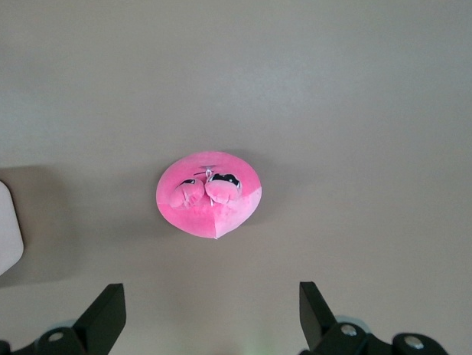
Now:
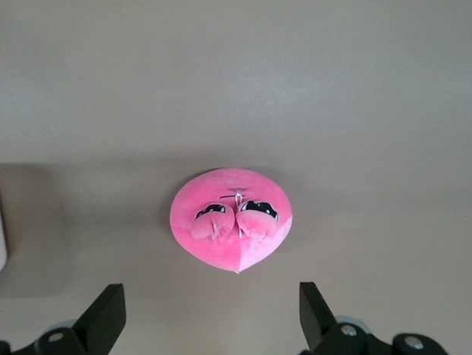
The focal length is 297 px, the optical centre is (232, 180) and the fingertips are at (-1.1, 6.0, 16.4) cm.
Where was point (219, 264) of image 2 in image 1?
[199, 232]
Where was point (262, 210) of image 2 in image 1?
[225, 179]
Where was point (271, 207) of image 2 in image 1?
[234, 177]
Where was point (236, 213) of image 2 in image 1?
[204, 184]
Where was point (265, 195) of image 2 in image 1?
[232, 170]
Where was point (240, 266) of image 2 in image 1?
[216, 231]
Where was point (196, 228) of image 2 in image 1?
[172, 199]
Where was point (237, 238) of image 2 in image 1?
[209, 206]
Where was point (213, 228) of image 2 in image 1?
[184, 196]
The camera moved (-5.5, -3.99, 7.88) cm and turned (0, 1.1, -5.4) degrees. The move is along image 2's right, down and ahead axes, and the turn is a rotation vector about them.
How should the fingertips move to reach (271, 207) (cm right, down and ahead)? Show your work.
In image 1: (234, 177)
Lens distortion: small
With the camera's turn undone = (234, 177) rotated by (0, -1.1, 5.4) degrees = (229, 177)
Shift in x = 229 - 271 = -42 px
Pixels from centre = 229 - 232 = -3 px
Depth = (focal length * move right - pixels from centre * move ahead) / shift = (297 * (-5.5) - (-3) * 7.88) / (-42) = (-1633.5 - (-23.64)) / (-42) = -1609.86 / (-42) = 38.3 cm
Right of the camera = (x - centre x) * depth / focal length = (271 - 232) * 38.3 / 297 = 5.0 cm
Down from the camera = (y - centre y) * depth / focal length = (207 - 180) * 38.3 / 297 = 3.5 cm
From the fingertips = (right, down, depth) - fingertips = (5.0, 3.5, 38.3) - (-1.1, 6.0, 16.4) = (6.1, -2.5, 21.9) cm
Would closing now pinch that exact spot? no
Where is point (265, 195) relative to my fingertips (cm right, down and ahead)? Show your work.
In image 1: (232, 170)
Lens distortion: small
With the camera's turn undone = (232, 170) rotated by (0, -1.1, 5.4) degrees = (227, 170)
Shift in x = 227 - 265 = -38 px
Pixels from centre = 227 - 232 = -5 px
Depth = (focal length * move right - pixels from centre * move ahead) / shift = (297 * (-5.5) - (-5) * 7.88) / (-38) = (-1633.5 - (-39.4)) / (-38) = -1594.1 / (-38) = 41.9 cm
Right of the camera = (x - centre x) * depth / focal length = (265 - 232) * 41.9 / 297 = 4.7 cm
Down from the camera = (y - centre y) * depth / focal length = (195 - 180) * 41.9 / 297 = 2.1 cm
From the fingertips = (right, down, depth) - fingertips = (4.7, 2.1, 41.9) - (-1.1, 6.0, 16.4) = (5.8, -3.9, 25.5) cm
Would closing now pinch that exact spot? no
